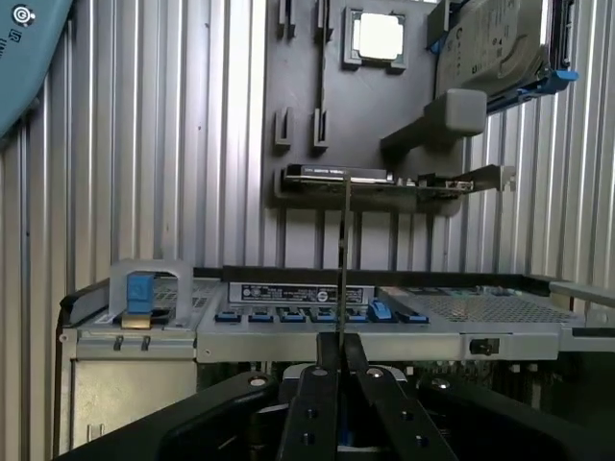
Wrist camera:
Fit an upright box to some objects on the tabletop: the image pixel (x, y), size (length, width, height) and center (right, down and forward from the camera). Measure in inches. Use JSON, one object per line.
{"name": "gray plastic holder", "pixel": [457, 113], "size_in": [1.3, 1.3, 5.7], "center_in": [3.7, -3.1, 12.7]}

